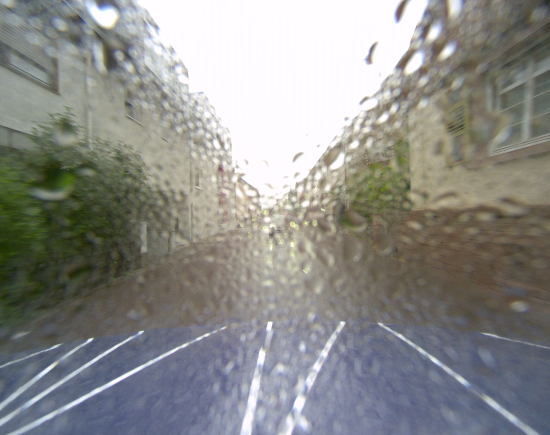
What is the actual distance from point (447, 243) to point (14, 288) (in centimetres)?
715

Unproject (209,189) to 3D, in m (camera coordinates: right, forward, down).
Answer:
(-4.54, 14.59, -1.93)

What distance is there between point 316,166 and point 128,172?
74.4ft

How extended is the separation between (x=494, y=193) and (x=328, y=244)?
750 cm

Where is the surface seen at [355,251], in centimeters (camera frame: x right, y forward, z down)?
(321, 873, 134)

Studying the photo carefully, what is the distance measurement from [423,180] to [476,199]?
133 cm

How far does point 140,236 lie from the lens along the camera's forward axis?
5.56m

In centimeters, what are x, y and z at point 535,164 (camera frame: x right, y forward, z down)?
(348, 295, -71)

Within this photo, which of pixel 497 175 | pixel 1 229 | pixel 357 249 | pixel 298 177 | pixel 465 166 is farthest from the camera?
pixel 298 177

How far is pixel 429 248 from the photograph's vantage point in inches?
194

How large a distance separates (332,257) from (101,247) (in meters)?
6.65

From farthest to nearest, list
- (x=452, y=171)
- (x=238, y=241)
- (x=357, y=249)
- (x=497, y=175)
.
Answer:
1. (x=238, y=241)
2. (x=357, y=249)
3. (x=452, y=171)
4. (x=497, y=175)

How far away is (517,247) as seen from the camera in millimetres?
3214

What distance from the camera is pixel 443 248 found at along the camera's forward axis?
449cm

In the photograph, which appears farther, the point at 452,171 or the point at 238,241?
the point at 238,241

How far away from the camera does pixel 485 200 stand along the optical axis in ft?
12.0

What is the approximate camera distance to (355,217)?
12679 millimetres

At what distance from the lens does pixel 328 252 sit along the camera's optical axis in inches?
337

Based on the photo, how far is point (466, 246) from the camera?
3.99 metres

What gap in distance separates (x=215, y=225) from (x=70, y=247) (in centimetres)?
1161

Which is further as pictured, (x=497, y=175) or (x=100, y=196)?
(x=100, y=196)

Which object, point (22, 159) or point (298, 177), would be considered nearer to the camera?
point (22, 159)

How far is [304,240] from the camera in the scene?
1266 centimetres
